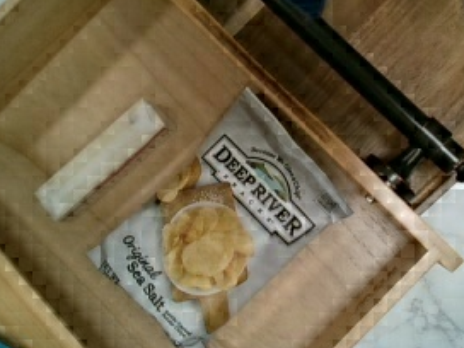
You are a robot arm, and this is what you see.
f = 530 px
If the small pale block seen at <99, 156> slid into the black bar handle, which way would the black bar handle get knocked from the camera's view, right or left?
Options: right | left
right
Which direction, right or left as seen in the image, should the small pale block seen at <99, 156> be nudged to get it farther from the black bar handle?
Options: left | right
left
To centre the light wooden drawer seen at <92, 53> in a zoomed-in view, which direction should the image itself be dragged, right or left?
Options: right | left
right
